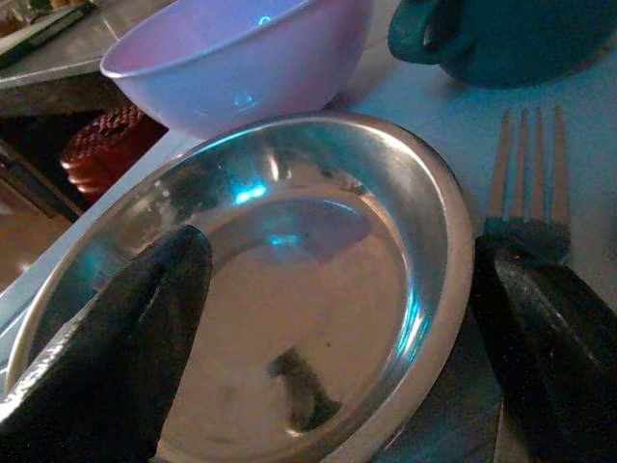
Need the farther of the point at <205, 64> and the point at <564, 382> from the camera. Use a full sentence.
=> Checking the point at <205, 64> against the point at <564, 382>, the farther from the camera turns out to be the point at <205, 64>.
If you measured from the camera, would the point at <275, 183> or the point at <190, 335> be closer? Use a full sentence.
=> Between the point at <275, 183> and the point at <190, 335>, the one more in the foreground is the point at <190, 335>.
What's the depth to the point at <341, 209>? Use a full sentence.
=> From the lens, the point at <341, 209> is about 15 cm away.
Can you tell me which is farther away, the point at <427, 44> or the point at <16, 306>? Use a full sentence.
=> Looking at the point at <427, 44> and the point at <16, 306>, the one further back is the point at <16, 306>.
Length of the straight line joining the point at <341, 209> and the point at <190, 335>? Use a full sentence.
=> A straight line from the point at <341, 209> to the point at <190, 335> would be 8 cm long.
